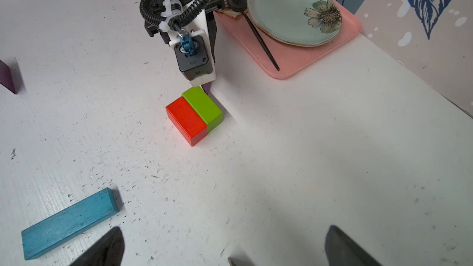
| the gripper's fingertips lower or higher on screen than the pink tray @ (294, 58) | lower |
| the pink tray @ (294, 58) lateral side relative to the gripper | right |
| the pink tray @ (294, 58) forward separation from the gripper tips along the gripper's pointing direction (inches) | 13 |
